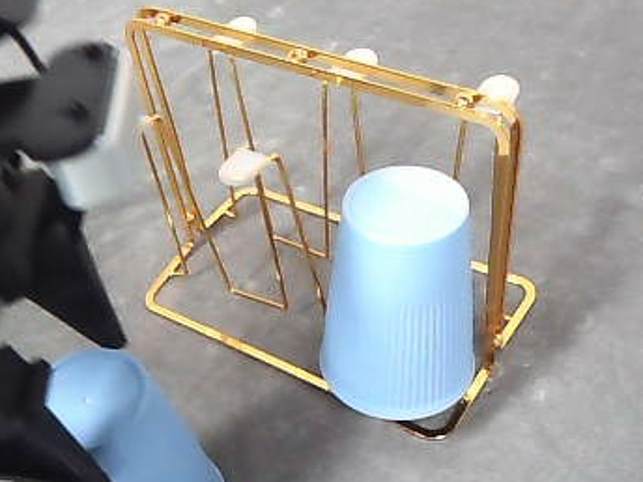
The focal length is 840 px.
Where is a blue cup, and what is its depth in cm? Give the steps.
Pixel: (397, 344)
Endpoints: (397, 167), (397, 419)
Size in pixels = 419 − 167 = 252 px
Real size ≈ 12.6 cm
Depth = focal length × real size / size in pixels = 840 × 12.6 / 252 = 42.0 cm
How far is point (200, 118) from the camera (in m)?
0.685
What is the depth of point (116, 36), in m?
0.780
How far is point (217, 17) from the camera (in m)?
0.771
